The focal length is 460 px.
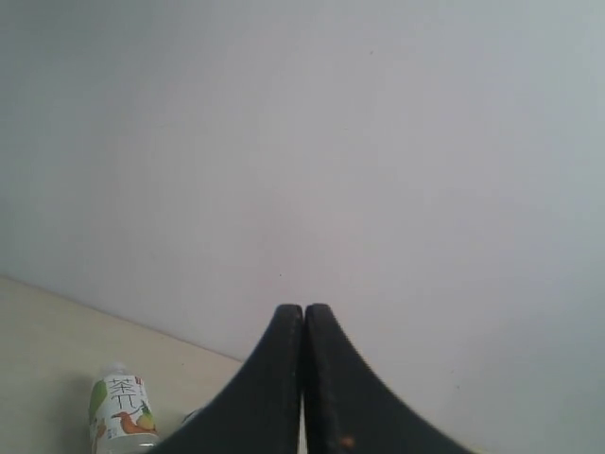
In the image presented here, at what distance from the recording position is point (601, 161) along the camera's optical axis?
60.9cm

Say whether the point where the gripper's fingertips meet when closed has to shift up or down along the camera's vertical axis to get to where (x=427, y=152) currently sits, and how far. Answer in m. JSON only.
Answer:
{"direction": "up", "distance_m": 0.113}

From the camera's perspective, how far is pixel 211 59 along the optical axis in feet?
2.414

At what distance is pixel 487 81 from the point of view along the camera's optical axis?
24.91 inches

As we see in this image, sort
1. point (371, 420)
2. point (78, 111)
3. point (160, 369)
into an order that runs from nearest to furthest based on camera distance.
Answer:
point (371, 420), point (160, 369), point (78, 111)

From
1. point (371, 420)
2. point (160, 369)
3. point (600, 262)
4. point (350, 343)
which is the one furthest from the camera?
point (160, 369)

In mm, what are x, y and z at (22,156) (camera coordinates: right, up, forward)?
(-509, 95, 860)

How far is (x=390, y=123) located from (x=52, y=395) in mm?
581

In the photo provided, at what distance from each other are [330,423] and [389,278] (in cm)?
65.4

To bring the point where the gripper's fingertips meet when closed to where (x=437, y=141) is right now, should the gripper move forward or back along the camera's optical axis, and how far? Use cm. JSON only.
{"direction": "forward", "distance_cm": 54.0}

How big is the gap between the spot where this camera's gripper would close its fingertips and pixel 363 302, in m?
0.619

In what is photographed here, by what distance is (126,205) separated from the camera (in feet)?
2.675

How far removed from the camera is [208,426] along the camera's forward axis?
67mm

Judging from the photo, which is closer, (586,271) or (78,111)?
(586,271)

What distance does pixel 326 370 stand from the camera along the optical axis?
0.085 m

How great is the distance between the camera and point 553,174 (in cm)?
62.6

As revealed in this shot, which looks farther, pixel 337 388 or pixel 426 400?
pixel 426 400

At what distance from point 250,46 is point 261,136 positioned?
0.136m

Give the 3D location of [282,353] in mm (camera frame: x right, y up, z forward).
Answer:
(-4, -28, 90)

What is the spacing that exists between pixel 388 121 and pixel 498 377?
15.94 inches

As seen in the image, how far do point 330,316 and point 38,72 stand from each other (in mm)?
896

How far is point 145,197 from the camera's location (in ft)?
2.633

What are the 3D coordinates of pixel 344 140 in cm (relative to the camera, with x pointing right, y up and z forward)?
(6.5, 10.1, 69.6)

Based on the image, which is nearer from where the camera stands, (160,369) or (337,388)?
(337,388)

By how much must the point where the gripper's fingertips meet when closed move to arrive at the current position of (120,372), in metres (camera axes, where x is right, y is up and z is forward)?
(-0.228, -0.172, 0.471)

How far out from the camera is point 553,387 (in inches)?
26.13

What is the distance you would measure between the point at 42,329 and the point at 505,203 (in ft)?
2.395
